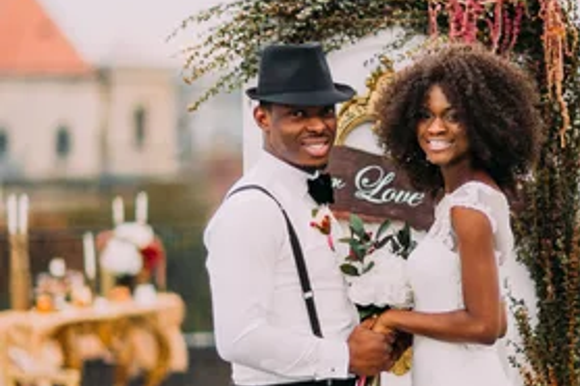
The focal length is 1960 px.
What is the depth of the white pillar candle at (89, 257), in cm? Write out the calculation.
Edge pixels: (89, 230), (90, 283)
True size ≈ 31.9 cm
Apparent size = √((90 − 89)² + (283 − 230)²) = 53 px
Depth = focal length × true size ÷ apparent size = 1960 × 31.9 ÷ 53 = 1179.7 cm
